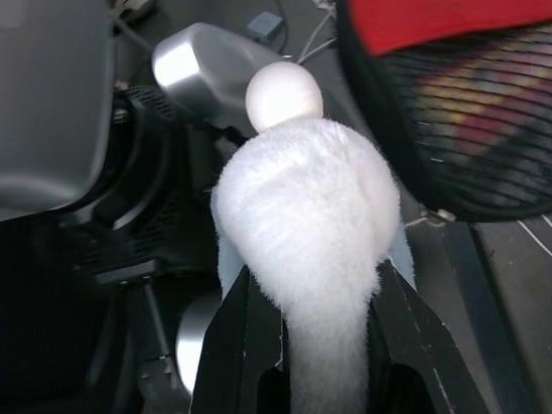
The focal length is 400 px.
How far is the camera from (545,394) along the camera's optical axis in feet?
2.27

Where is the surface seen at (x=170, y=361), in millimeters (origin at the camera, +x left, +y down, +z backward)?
(66, 96, -246)

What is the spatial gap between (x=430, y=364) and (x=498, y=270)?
2.670 ft

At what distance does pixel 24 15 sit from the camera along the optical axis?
123mm

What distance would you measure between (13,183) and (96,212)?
0.09 meters

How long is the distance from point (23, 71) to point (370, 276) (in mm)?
122

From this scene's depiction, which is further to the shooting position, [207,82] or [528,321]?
[528,321]

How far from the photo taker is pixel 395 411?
0.07m

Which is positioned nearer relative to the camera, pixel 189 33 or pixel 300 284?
pixel 300 284

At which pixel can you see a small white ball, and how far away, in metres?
(284, 94), 0.089 metres

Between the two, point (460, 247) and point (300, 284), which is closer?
point (300, 284)

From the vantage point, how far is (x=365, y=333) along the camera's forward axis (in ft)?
0.23

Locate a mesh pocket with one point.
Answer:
(489, 114)

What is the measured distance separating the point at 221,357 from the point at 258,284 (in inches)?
0.58

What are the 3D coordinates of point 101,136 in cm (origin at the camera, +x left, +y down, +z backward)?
(7.1, -2.9, -16.1)

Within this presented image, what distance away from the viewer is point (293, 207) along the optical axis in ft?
0.23

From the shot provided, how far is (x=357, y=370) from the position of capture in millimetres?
67

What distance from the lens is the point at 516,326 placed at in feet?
2.40

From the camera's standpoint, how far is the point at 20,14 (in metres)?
0.12
